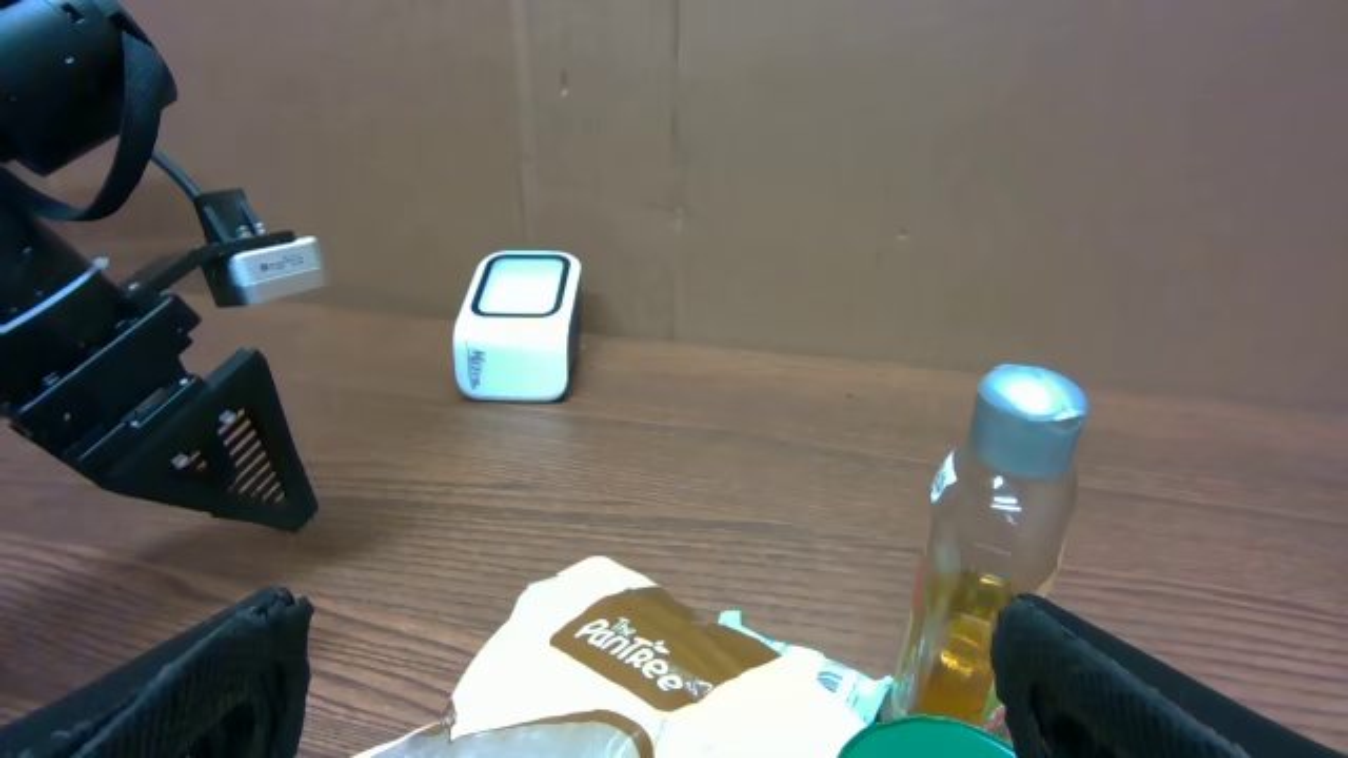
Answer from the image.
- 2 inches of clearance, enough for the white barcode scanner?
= no
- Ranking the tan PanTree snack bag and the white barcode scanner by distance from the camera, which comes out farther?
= white barcode scanner
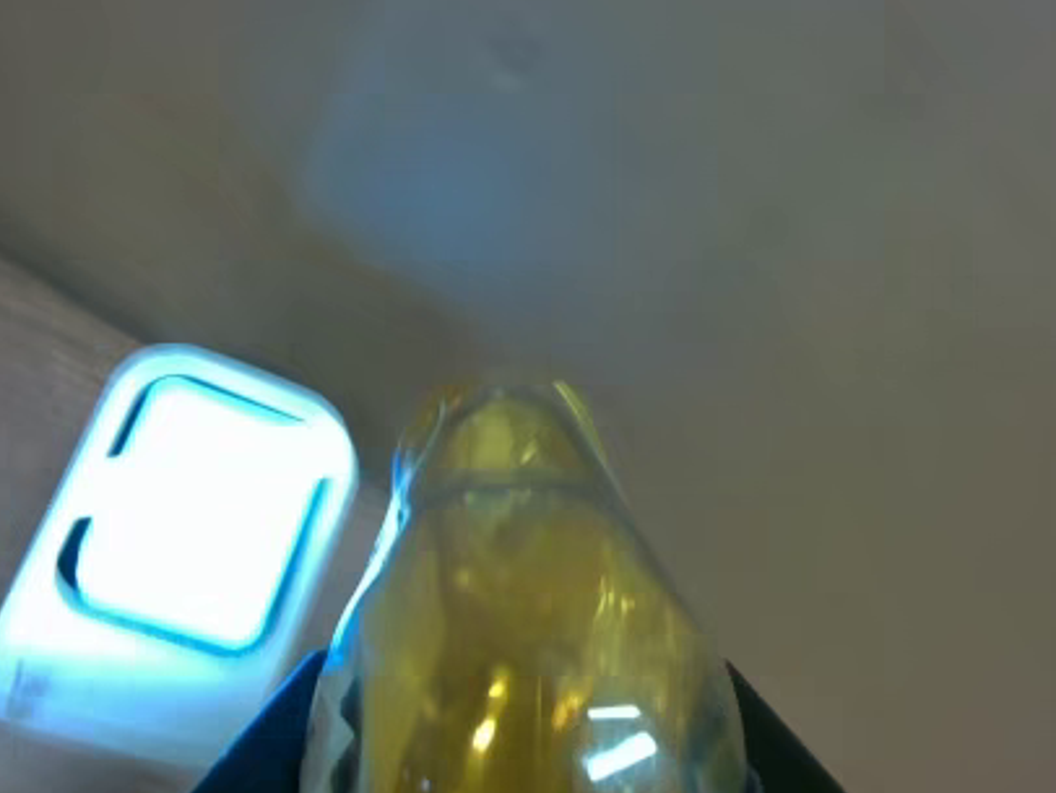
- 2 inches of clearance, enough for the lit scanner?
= no
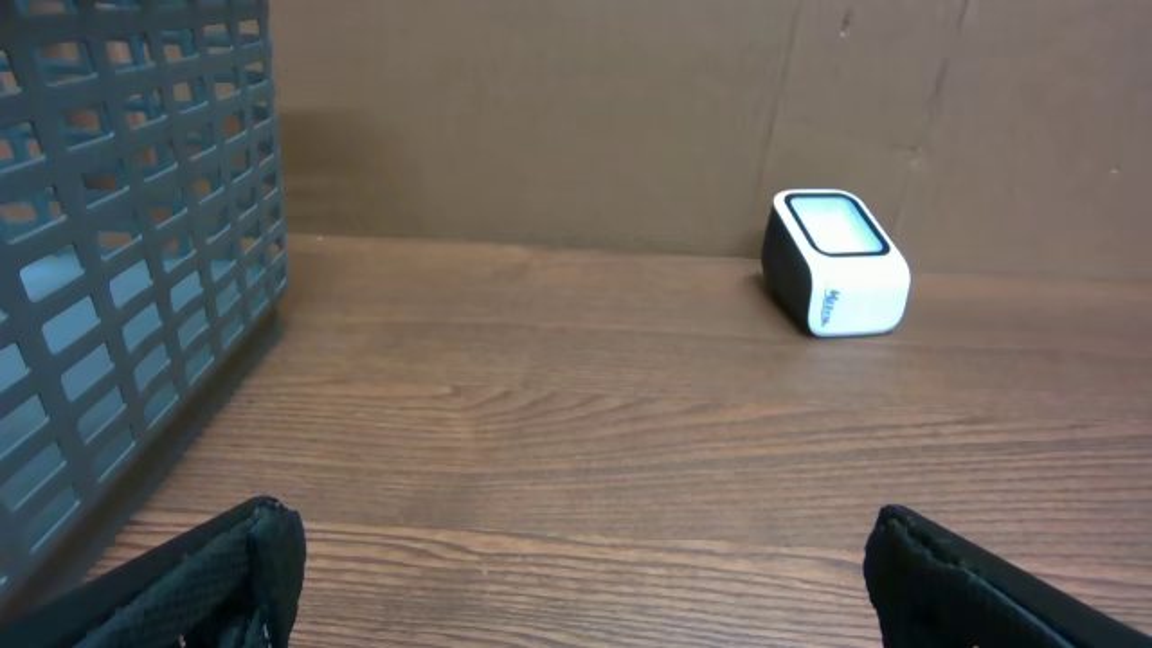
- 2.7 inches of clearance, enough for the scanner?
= no
